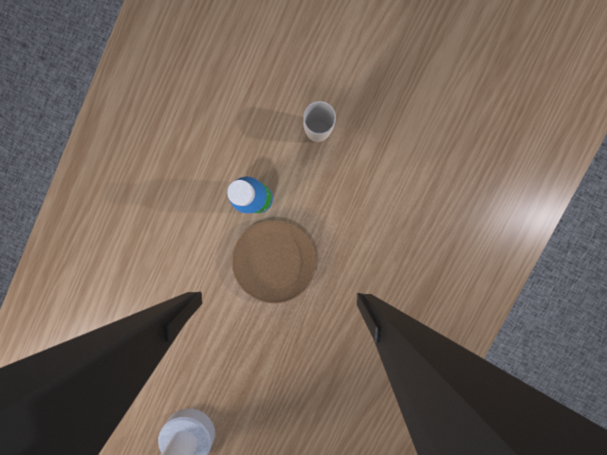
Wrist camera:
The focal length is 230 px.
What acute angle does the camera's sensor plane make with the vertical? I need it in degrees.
87°
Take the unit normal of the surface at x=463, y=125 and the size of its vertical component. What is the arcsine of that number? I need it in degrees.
90°
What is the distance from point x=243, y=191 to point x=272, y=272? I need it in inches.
6.5 inches
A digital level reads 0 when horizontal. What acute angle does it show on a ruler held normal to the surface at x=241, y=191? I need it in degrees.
90°
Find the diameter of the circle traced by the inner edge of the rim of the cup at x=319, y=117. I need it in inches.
1.6 inches
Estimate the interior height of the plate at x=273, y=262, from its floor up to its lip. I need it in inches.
0.5 inches
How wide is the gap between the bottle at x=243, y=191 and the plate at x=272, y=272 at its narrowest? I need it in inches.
0.6 inches
